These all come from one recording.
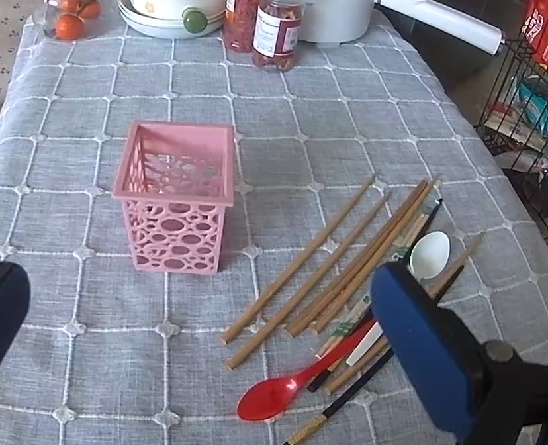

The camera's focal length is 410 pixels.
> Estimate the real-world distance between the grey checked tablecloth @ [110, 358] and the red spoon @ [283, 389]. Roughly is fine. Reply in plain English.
The distance separating the grey checked tablecloth @ [110, 358] and the red spoon @ [283, 389] is roughly 13 cm.
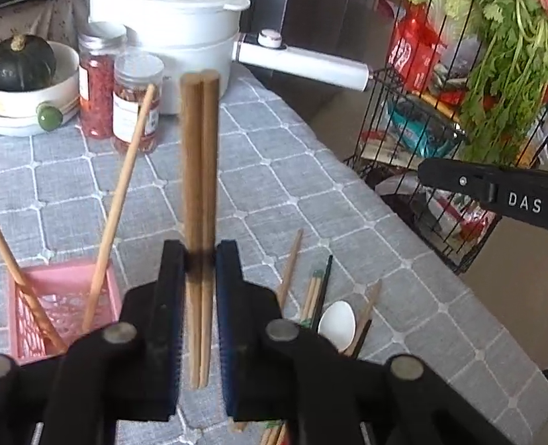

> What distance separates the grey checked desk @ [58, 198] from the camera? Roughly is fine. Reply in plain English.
The grey checked desk @ [58, 198] is at a depth of 41 cm.
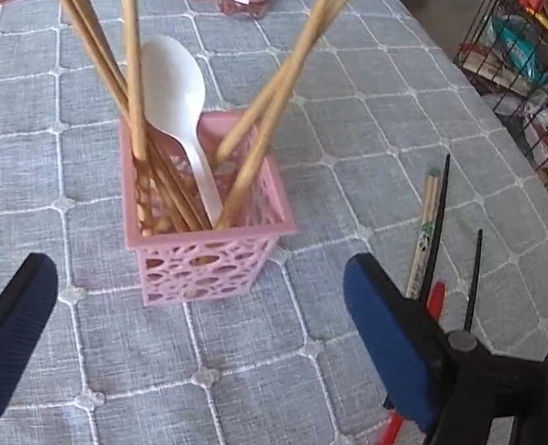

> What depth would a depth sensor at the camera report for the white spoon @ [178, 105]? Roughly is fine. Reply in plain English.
The white spoon @ [178, 105] sits 20 cm from the camera.
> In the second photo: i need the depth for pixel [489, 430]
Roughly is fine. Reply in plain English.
Pixel [489, 430] has a depth from the camera of 6 cm.
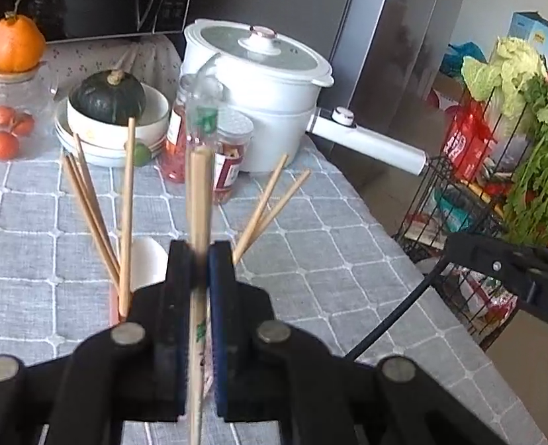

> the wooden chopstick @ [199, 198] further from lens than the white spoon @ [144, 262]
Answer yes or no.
No
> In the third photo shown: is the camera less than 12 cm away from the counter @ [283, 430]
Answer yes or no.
No
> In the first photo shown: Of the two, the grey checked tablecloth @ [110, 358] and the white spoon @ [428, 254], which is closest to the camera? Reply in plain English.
The grey checked tablecloth @ [110, 358] and the white spoon @ [428, 254] differ in depth, and the closer of them is the grey checked tablecloth.
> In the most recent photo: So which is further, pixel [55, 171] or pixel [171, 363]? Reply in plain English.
Checking pixel [55, 171] against pixel [171, 363], the farther from the camera turns out to be pixel [55, 171].
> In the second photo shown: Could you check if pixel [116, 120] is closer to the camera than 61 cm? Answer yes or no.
Yes
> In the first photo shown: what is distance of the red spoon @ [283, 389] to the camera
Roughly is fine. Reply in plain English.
Relative to the camera, the red spoon @ [283, 389] sits at a depth of 28 cm.
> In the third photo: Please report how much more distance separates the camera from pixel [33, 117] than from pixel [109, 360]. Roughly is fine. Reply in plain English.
The depth of pixel [33, 117] exceeds that of pixel [109, 360] by 6 cm.
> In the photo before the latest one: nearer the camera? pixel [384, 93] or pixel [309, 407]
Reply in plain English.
Between pixel [384, 93] and pixel [309, 407], the one more in the foreground is pixel [309, 407].
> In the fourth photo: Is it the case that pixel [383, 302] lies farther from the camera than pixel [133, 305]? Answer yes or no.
Yes
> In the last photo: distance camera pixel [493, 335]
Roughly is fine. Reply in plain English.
The range from the camera to pixel [493, 335] is 65 cm.
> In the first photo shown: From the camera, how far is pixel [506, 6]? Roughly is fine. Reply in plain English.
Seen from the camera, pixel [506, 6] lies at a depth of 105 cm.
